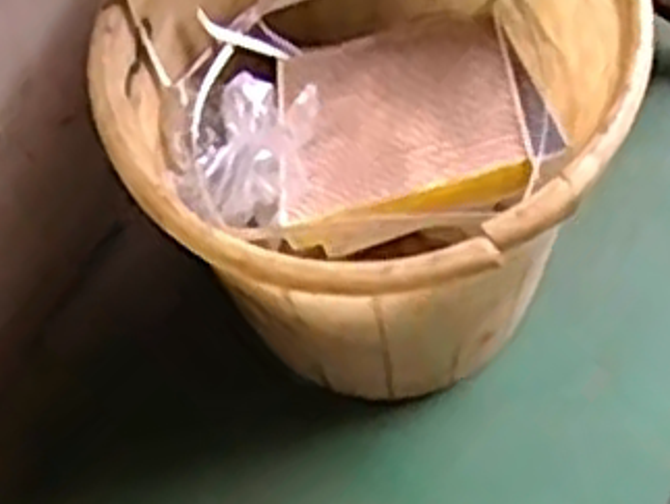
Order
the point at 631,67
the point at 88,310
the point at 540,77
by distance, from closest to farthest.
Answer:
the point at 631,67
the point at 540,77
the point at 88,310

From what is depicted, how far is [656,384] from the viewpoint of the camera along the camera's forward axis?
1618mm

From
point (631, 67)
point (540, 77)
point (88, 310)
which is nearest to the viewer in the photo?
point (631, 67)

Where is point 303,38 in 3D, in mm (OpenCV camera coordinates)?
(-34, -233, 1409)

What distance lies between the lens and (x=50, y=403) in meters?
1.46

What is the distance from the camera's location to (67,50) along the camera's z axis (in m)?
1.23

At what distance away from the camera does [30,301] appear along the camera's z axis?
1402 millimetres

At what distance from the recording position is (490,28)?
130.0 cm

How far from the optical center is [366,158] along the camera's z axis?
115.8 centimetres

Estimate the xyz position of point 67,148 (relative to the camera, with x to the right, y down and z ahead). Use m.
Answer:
(-0.269, -0.104, 1.303)

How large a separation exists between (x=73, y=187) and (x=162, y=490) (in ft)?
1.23

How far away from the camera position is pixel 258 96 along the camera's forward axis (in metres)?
1.25

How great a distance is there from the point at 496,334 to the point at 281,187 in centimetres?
32.0

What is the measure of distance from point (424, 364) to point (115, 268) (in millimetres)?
365

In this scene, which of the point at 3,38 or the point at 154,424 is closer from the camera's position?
the point at 3,38

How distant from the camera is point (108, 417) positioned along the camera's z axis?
4.833 ft

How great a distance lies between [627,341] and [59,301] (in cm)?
70.0

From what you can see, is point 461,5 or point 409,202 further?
point 461,5

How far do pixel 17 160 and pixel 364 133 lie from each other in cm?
33.6

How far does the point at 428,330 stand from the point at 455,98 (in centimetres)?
22.3

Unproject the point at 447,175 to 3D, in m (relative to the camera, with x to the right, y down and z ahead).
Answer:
(0.098, -0.067, 1.125)

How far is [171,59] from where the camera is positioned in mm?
1233
